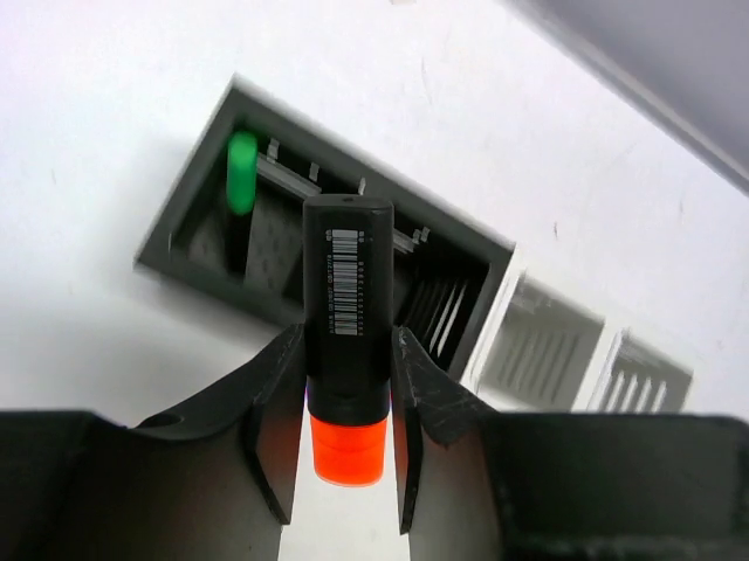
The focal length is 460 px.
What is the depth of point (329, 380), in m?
0.142
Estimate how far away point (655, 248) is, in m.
0.491
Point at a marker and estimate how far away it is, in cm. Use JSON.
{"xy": [346, 228], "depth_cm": 12.1}
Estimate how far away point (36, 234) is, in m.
0.322
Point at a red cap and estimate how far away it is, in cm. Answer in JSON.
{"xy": [349, 452], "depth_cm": 15.3}
